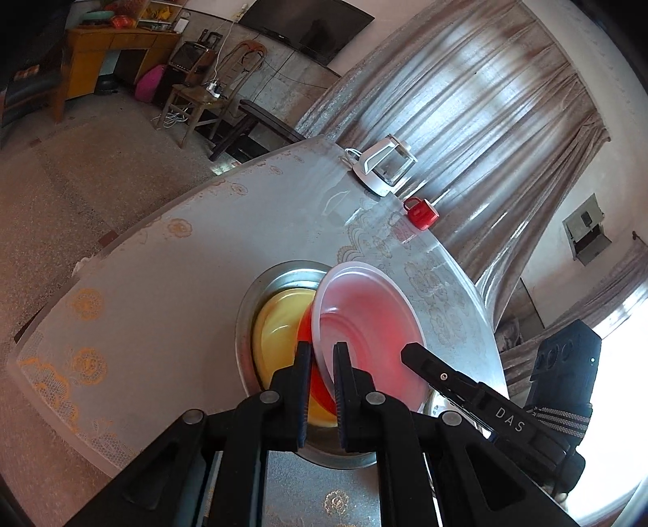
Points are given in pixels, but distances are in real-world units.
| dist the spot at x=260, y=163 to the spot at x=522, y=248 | 218.2 centimeters. |
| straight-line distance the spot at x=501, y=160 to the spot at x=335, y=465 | 214.2 centimeters. |
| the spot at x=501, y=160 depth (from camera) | 136.8 centimeters. |
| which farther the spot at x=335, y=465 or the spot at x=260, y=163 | The spot at x=260, y=163. |
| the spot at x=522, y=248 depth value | 159.1 centimeters. |
